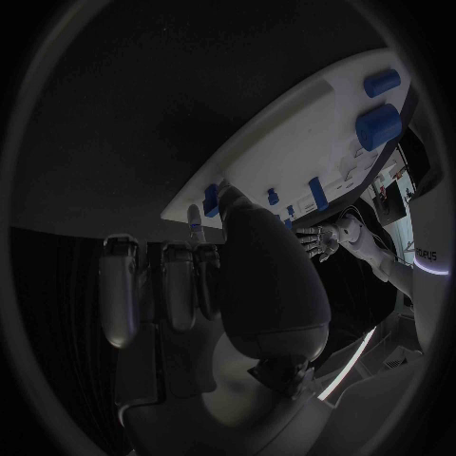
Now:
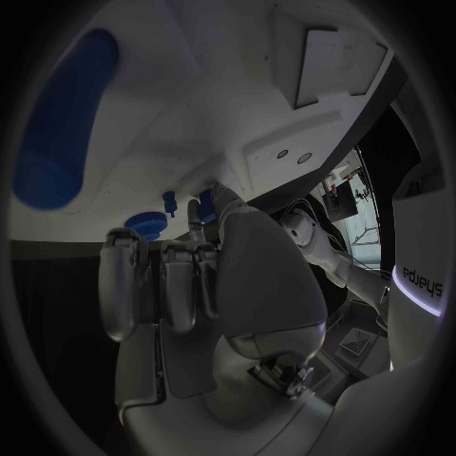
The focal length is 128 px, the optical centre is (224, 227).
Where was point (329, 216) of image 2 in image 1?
[379, 219]
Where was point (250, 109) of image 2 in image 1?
[329, 177]
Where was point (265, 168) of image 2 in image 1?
[330, 193]
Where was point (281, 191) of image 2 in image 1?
[336, 201]
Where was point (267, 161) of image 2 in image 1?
[332, 191]
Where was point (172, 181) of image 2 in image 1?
[295, 201]
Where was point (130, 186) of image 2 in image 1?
[284, 203]
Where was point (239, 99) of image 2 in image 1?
[327, 176]
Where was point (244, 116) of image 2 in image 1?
[327, 179]
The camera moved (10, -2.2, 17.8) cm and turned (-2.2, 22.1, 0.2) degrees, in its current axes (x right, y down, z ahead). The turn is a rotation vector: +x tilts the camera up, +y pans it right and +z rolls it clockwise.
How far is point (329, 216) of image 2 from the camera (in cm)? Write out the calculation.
In image 1: (379, 219)
Lens distortion: too large to triangulate
Depth ≈ 126.3 cm
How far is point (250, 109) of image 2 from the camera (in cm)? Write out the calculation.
In image 1: (329, 177)
Lens distortion: too large to triangulate
Depth ≈ 7.2 cm
